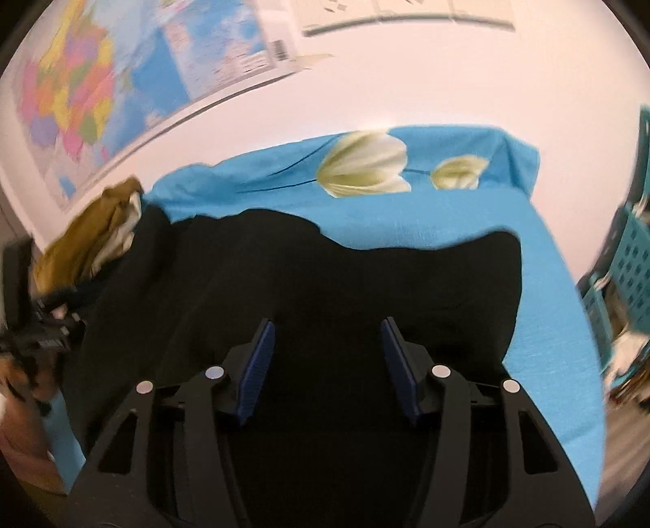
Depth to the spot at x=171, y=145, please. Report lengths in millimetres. 320 millimetres
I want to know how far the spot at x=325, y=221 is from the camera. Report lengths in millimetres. 235 millimetres
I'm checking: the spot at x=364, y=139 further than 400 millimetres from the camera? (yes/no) no
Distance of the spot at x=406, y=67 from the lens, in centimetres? 20.7 centimetres
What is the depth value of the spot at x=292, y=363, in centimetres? 11.5 centimetres
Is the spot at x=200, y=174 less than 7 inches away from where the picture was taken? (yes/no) no
